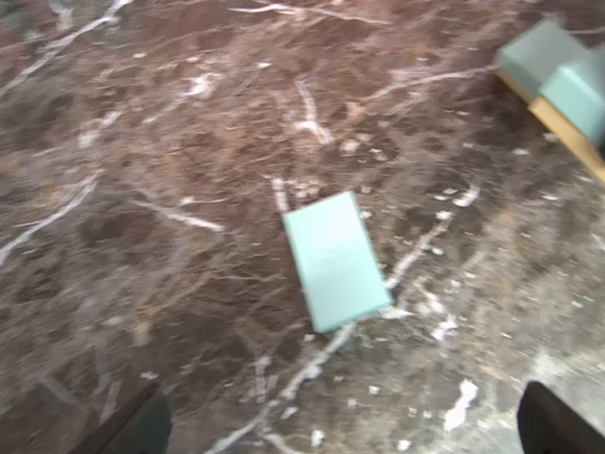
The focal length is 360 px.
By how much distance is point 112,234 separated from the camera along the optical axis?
12.69 inches

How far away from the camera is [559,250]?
241 mm

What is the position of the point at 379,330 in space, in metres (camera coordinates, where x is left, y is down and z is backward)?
(-0.056, 0.067, -0.253)

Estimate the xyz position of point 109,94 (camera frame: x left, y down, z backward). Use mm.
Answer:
(190, -126, -375)

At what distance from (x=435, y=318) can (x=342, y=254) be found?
7.8cm

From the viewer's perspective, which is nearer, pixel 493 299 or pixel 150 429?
pixel 150 429

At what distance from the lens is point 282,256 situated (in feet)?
0.934

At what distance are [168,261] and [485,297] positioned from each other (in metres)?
0.242

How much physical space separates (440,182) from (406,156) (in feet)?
0.112

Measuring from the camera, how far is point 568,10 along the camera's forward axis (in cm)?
29.6

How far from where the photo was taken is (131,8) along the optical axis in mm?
410

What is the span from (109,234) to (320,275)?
192 mm

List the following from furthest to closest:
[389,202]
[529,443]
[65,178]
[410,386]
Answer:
1. [65,178]
2. [389,202]
3. [410,386]
4. [529,443]

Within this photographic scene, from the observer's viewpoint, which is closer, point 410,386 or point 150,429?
point 150,429

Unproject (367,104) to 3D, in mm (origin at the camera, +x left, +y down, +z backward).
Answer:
(-59, -103, -310)

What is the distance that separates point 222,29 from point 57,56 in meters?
0.184

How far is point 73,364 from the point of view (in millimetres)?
295

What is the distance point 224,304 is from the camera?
283 millimetres

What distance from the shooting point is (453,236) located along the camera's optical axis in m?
0.260

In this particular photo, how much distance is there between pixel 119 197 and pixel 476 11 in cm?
36.7

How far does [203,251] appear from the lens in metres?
0.300

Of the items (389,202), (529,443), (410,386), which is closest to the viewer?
(529,443)

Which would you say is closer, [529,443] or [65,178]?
[529,443]
